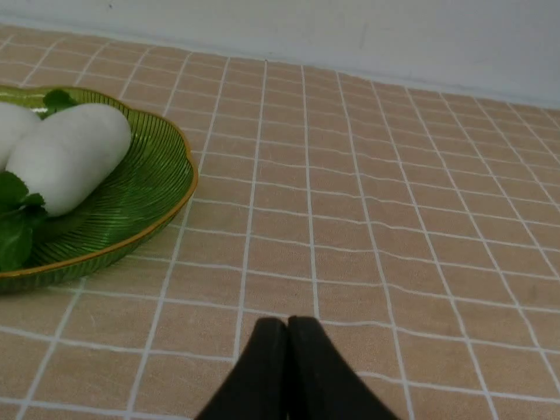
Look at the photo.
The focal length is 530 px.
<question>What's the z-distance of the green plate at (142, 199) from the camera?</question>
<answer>15.6 in</answer>
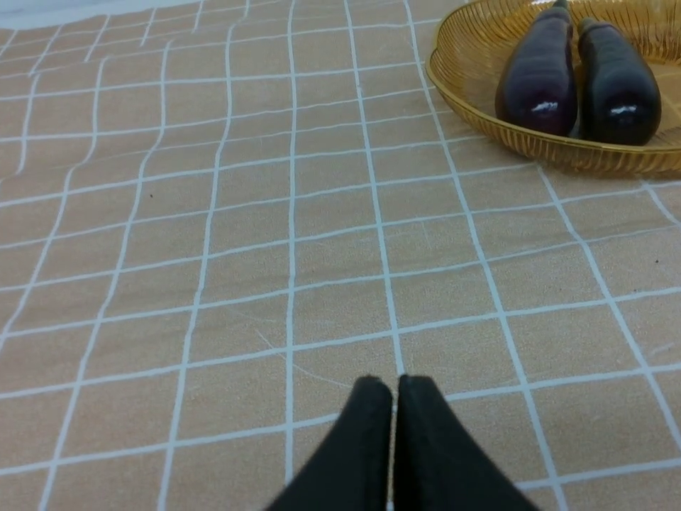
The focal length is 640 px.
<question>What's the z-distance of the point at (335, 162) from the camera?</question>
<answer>16.0 in</answer>
